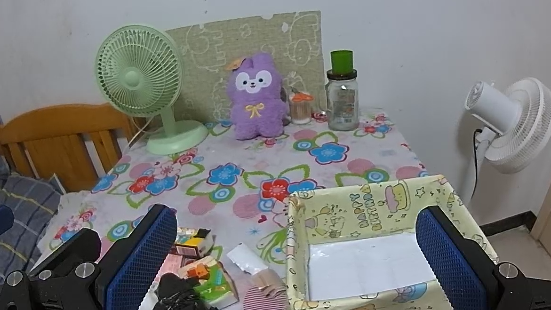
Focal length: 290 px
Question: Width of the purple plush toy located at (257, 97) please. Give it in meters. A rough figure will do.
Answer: 0.13 m

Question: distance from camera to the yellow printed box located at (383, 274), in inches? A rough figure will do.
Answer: 12 in

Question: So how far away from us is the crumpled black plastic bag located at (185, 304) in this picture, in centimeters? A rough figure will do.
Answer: 25 cm

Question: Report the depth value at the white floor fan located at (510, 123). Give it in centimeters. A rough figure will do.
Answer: 64 cm

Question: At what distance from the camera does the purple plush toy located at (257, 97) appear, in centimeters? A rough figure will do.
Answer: 69 cm

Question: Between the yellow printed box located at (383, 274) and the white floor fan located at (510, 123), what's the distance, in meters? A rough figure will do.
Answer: 0.61 m

